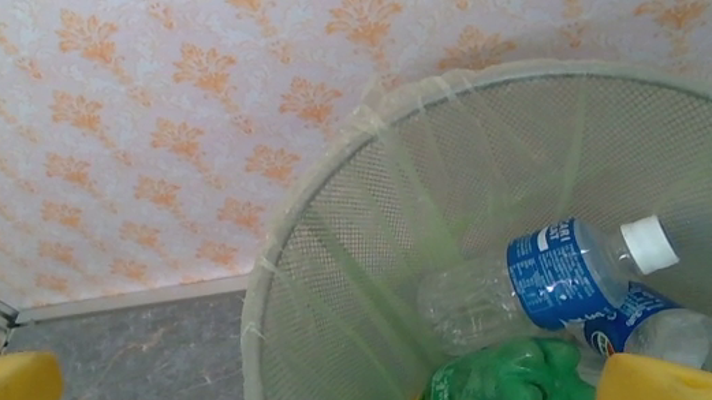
Query: In a right-to-left scan of the image, is the blue-labelled bottle @ column 562, row 275 met after or before the midpoint?
(A) after
(B) before
Result: B
Query: Suppose the robot wants the white cap @ column 653, row 254 dead centre in its view. Should it rotate the camera left or right?
(A) left
(B) right
Result: B
Query: Suppose you stand behind the camera facing the same way. Which shoulder, right or left, is the blue-labelled bottle @ column 562, row 275 closer to?
(A) right
(B) left
Result: A
